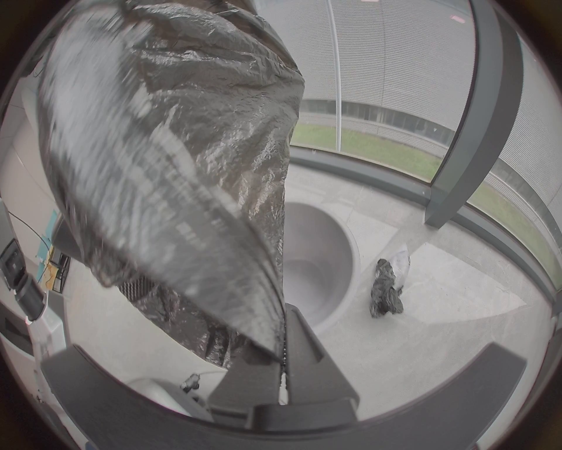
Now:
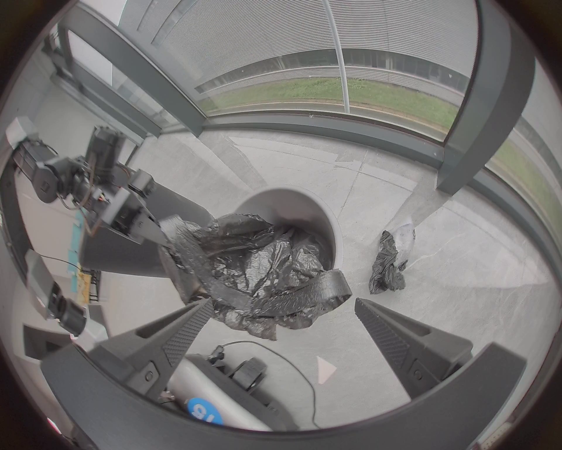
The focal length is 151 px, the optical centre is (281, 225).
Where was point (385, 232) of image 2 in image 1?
[380, 260]
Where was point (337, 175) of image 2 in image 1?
[334, 206]
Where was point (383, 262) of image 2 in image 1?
[382, 286]
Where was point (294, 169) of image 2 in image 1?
[293, 197]
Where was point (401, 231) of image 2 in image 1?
[397, 257]
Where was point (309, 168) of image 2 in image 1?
[308, 198]
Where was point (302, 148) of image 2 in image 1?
[302, 179]
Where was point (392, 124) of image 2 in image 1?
[386, 165]
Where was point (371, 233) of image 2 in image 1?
[366, 261]
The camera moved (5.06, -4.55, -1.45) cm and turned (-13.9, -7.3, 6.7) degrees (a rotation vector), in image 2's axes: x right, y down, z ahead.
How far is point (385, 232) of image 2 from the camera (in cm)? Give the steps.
Match in image 1: (380, 260)
Lens distortion: too large to triangulate
Depth by eye: about 36.3 cm
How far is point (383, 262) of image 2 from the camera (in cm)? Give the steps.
Match in image 1: (382, 286)
Lens distortion: too large to triangulate
Depth by eye: about 29.9 cm
